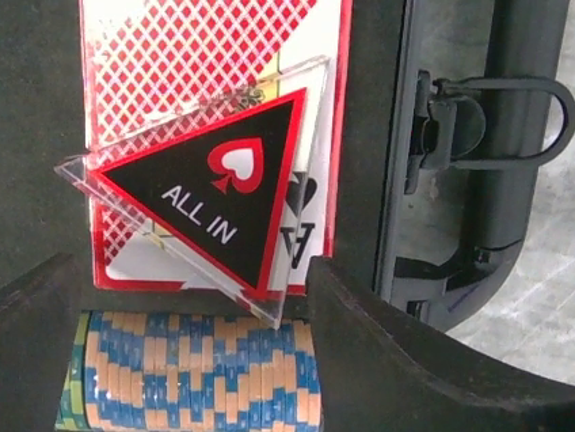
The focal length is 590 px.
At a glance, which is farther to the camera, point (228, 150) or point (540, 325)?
point (540, 325)

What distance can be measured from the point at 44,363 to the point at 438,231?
0.158 meters

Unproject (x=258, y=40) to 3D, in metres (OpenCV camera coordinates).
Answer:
(-0.007, -0.042, 0.140)

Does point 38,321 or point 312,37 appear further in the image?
point 312,37

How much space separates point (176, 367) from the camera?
0.165 metres

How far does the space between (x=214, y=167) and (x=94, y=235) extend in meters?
0.039

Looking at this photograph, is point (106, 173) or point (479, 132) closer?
point (106, 173)

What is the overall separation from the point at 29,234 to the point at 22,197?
11mm

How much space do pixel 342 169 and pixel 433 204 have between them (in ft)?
0.248

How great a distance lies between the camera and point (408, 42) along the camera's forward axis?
152mm

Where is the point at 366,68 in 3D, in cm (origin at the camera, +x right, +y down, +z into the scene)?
(2.0, -3.8, 15.3)

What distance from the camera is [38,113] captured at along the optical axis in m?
0.150

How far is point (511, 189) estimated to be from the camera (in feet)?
0.661

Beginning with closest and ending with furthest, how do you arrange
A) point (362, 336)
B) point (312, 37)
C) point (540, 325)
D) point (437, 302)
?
point (362, 336), point (312, 37), point (437, 302), point (540, 325)

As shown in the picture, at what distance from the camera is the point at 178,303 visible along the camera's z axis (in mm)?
173

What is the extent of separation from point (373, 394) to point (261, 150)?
0.075 m

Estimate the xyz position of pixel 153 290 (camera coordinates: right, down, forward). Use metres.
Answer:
(-0.038, 0.021, 0.162)

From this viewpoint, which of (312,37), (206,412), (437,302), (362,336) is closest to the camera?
(362,336)

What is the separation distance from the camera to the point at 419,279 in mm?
180

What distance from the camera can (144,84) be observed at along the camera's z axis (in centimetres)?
14.2

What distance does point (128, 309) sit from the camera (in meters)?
0.172

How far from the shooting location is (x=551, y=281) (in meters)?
0.240

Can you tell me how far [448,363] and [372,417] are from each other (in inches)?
0.57
